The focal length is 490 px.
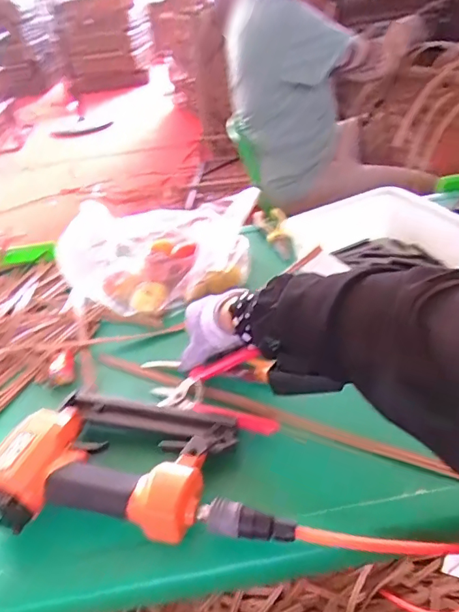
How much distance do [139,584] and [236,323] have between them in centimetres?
24.5

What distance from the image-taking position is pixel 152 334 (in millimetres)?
641

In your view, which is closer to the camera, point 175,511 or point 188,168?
point 175,511

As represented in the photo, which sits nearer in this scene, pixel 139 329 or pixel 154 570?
pixel 154 570

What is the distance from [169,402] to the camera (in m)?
0.546

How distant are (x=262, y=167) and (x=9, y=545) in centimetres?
117.9

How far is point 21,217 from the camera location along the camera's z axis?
209.6 cm

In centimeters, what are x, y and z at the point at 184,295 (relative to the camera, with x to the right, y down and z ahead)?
(-6.3, -1.5, 67.3)

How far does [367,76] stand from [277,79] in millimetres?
218

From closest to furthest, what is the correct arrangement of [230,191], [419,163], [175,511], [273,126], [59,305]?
[175,511] < [59,305] < [273,126] < [419,163] < [230,191]

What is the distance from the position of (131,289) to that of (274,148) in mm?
770

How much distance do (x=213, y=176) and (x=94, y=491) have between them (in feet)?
6.787

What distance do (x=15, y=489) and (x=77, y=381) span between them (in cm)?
18.7

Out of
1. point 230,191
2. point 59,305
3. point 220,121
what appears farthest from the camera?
point 220,121

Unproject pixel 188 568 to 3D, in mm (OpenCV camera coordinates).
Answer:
(-35, 224, 413)

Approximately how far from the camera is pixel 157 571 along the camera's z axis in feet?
1.361

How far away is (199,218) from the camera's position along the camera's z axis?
78.6 cm

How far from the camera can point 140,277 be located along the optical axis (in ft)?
2.259

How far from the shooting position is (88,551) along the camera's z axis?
43.4cm

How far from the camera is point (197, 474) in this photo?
43.7 cm

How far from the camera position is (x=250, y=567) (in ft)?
1.331

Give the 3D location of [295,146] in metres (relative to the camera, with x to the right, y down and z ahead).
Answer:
(0.169, -0.411, 1.255)

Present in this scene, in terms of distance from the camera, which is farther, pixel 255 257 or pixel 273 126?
pixel 273 126
